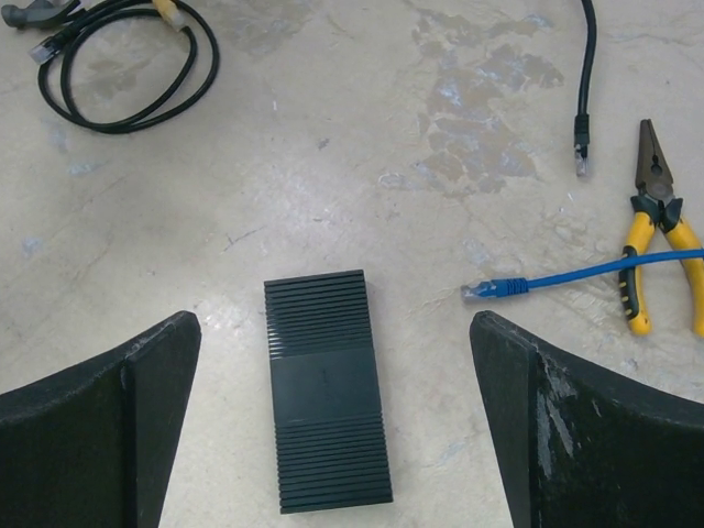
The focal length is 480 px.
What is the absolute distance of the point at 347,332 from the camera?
29.9 cm

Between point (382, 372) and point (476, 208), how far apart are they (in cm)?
13.6

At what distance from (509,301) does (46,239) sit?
34.1 cm

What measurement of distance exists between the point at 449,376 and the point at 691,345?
0.160 m

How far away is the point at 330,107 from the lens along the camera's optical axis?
1.242 feet

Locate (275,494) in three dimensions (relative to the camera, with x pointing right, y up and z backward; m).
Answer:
(-0.048, -0.145, -0.295)

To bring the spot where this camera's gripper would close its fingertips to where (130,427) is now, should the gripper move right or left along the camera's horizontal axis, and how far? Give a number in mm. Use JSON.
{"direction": "left", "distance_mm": 40}

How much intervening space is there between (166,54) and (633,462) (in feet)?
1.431

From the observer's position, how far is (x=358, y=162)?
1.191ft

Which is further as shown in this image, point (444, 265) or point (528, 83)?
point (528, 83)

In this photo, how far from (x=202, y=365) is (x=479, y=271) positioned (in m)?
0.200

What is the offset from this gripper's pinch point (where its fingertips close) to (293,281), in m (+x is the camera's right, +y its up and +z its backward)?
(-0.033, 0.017, -0.161)

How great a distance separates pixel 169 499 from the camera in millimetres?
296

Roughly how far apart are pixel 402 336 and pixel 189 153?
8.44 inches

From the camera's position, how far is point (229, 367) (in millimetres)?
319

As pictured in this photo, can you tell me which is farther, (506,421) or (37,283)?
(37,283)

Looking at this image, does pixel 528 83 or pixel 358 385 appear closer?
pixel 358 385

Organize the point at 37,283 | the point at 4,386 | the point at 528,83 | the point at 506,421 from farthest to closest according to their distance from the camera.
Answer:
1. the point at 528,83
2. the point at 37,283
3. the point at 4,386
4. the point at 506,421

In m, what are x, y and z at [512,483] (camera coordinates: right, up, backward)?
(0.038, -0.053, -0.114)

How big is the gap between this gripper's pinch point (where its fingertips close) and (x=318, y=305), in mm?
157

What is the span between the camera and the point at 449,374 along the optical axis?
314 millimetres

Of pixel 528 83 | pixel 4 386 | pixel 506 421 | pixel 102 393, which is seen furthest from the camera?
pixel 528 83

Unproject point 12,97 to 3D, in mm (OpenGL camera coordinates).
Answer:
(-285, 140, -391)

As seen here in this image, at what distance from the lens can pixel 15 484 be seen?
0.206 feet

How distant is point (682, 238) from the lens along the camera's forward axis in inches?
12.75

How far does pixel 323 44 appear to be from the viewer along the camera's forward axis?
397 mm

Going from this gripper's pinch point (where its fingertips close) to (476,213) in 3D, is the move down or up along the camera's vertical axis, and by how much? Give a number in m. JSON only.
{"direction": "up", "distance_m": 0.064}
